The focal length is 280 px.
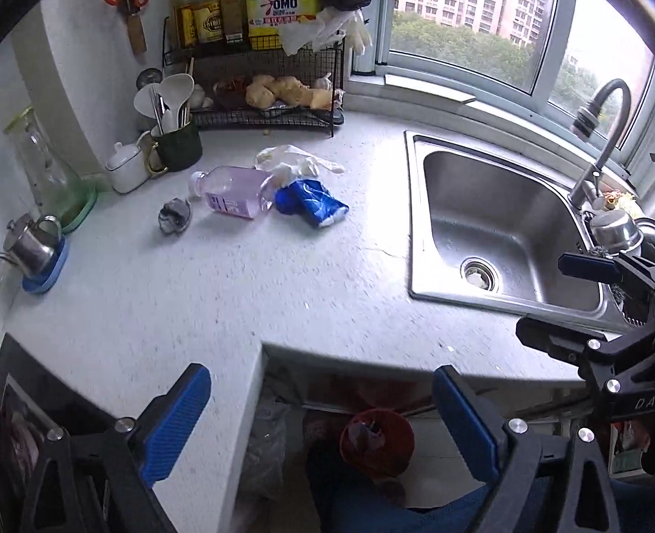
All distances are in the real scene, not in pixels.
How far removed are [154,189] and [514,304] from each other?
22.74 inches

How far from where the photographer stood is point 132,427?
0.187ft

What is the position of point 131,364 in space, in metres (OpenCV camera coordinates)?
(-0.219, 0.106, 0.243)

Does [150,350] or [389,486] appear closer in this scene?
[150,350]

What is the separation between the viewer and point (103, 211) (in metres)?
0.385

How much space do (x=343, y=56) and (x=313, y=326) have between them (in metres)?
0.530

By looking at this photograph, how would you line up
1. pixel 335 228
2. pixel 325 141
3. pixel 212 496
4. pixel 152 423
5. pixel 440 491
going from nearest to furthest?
pixel 152 423, pixel 212 496, pixel 335 228, pixel 325 141, pixel 440 491

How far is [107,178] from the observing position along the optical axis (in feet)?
1.252

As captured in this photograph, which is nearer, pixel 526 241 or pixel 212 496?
pixel 212 496

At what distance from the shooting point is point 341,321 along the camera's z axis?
0.285 metres

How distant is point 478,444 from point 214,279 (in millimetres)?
307

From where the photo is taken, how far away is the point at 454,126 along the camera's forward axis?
21.72 inches

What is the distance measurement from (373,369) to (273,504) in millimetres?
816

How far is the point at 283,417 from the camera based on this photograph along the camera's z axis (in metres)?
0.754

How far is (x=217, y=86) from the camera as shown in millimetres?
482

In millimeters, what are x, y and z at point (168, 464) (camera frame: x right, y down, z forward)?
(-49, 61, 60)

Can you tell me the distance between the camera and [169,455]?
0.062 metres

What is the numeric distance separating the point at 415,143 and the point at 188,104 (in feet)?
1.435

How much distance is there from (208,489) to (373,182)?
44.7 centimetres

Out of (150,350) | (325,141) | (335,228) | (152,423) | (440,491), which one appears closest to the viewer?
(152,423)

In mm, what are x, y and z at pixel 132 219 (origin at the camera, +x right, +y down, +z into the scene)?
(-314, -83, 369)

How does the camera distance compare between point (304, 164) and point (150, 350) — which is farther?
point (304, 164)

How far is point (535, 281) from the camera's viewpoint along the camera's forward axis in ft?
1.780
